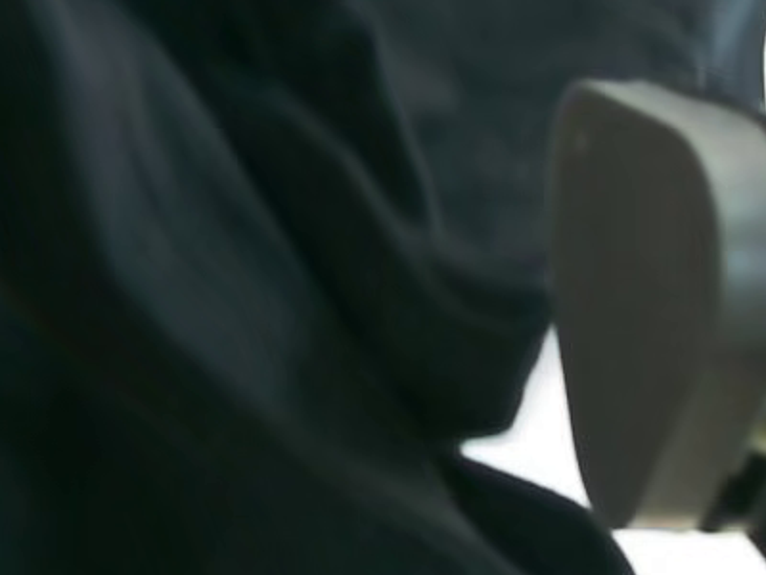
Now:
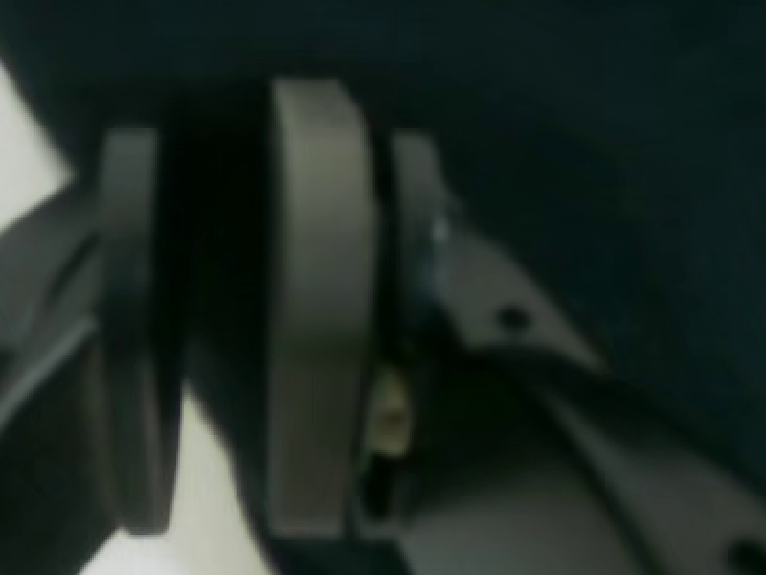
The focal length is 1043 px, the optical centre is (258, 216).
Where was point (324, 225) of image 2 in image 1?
moved
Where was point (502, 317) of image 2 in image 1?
on the gripper
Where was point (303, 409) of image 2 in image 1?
on the gripper
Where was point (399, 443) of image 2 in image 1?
on the gripper
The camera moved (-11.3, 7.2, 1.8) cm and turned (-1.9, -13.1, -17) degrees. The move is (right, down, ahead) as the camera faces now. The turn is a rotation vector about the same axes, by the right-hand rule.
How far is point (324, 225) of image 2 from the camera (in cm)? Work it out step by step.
Same point in image 1: it moved, so can't triangulate
Estimated depth ≈ 9.0 cm
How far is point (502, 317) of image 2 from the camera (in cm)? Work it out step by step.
Same point in image 1: it moves with the camera, so can't triangulate
Estimated depth ≈ 8.8 cm
